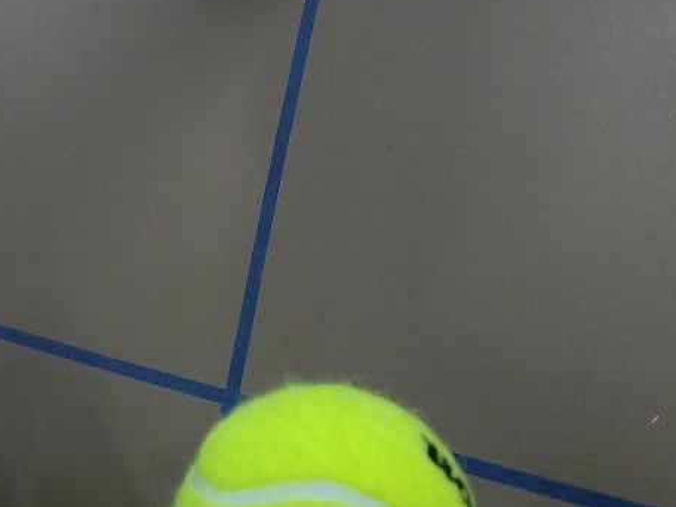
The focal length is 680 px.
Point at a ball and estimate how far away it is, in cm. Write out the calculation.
Location: (326, 466)
Opposite edges: (191, 466), (458, 466)
Apparent size = 458 - 191 = 267 px
Physical size ≈ 6.2 cm
Depth = focal length × physical size / apparent size = 680 × 6.2 / 267 = 15.8 cm
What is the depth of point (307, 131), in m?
0.48
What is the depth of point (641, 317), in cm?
39.8
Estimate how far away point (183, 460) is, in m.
0.46
